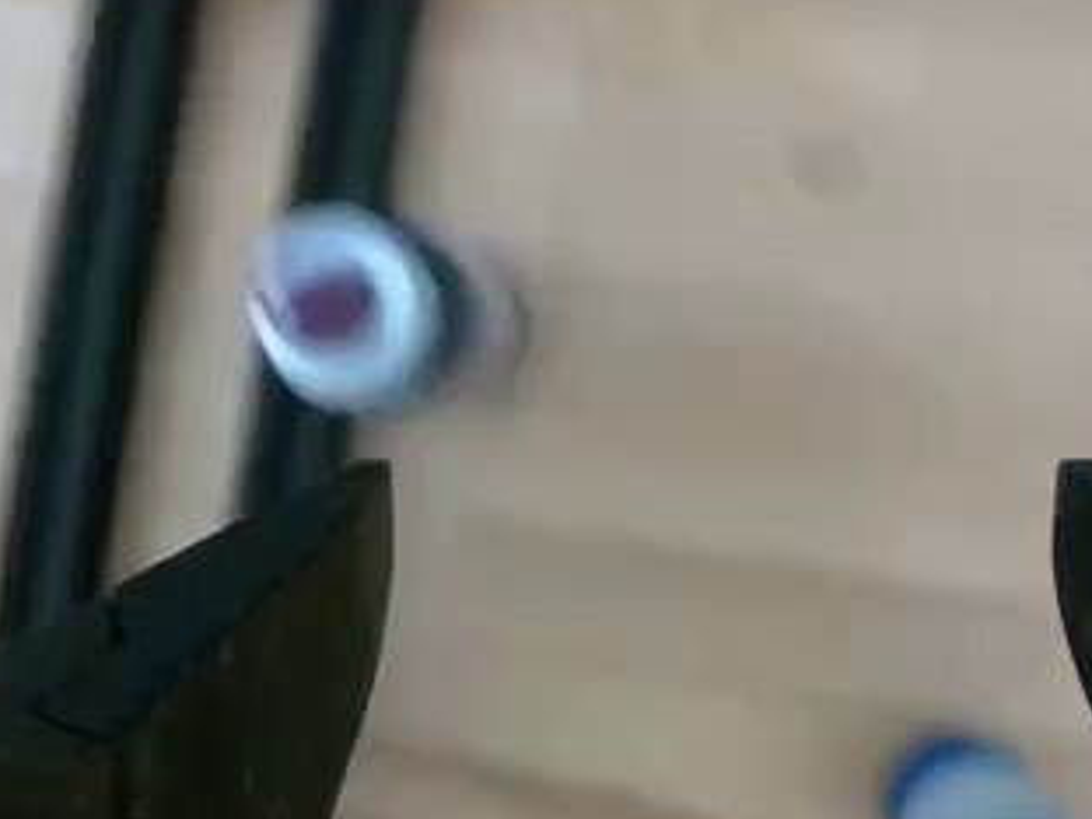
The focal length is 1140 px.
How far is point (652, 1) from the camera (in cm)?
26.6
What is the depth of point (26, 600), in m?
0.265
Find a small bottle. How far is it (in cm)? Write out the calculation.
Position in the image: (386, 320)
Endpoints: (344, 410), (416, 231)
Size in pixels = √((416 − 344)² + (410 − 231)²) = 193 px
Actual size ≈ 3.1 cm
Depth = focal length × actual size / size in pixels = 1140 × 3.1 / 193 = 18.3 cm
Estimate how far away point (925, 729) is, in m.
0.257
